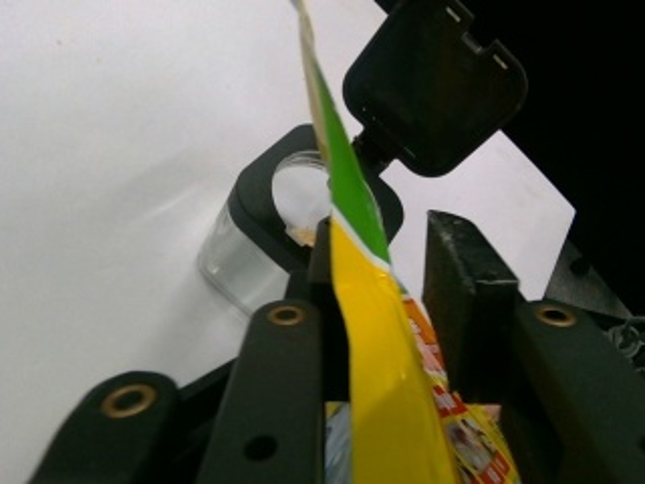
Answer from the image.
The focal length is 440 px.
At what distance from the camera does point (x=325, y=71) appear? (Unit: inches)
14.8 inches.

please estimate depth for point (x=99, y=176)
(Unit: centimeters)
24.9 centimeters.

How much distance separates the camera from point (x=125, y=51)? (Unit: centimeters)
29.2 centimeters.

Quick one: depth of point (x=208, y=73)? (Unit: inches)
12.4 inches.

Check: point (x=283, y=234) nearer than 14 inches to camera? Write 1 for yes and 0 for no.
1

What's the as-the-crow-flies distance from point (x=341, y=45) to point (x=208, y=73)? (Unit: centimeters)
14.3 centimeters.

